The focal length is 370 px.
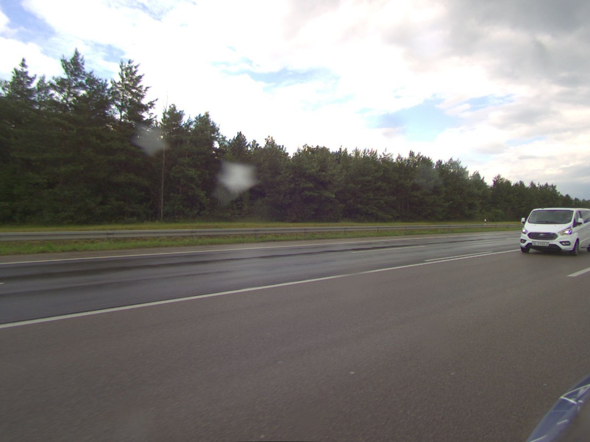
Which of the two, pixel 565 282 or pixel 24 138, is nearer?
pixel 565 282

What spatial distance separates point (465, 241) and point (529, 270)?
11857mm

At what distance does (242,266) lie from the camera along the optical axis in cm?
1051

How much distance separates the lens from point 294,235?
2369cm

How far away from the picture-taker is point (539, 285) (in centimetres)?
826

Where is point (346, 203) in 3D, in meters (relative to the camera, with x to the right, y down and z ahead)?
(5.91, -1.96, 42.67)

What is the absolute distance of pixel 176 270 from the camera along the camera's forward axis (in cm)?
967

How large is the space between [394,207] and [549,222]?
3139 centimetres

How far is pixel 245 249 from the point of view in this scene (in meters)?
15.8

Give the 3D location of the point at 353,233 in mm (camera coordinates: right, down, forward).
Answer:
(4295, 880, 27509)

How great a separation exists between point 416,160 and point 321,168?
58.7 feet

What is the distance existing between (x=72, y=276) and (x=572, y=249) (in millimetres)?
20113

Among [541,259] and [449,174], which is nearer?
[541,259]

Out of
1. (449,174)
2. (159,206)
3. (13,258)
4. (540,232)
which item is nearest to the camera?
(13,258)

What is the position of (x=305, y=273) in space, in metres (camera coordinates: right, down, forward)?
(0.27, 1.29, 9.49)

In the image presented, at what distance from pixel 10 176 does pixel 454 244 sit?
2918cm

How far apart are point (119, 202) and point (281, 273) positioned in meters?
20.0

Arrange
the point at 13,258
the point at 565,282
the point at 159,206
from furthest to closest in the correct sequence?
the point at 159,206 > the point at 13,258 > the point at 565,282

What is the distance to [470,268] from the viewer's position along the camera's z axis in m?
10.8

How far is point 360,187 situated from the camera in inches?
1646

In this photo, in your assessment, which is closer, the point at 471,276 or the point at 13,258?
the point at 471,276

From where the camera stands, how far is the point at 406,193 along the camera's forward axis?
154 ft

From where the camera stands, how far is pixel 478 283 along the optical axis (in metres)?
8.56
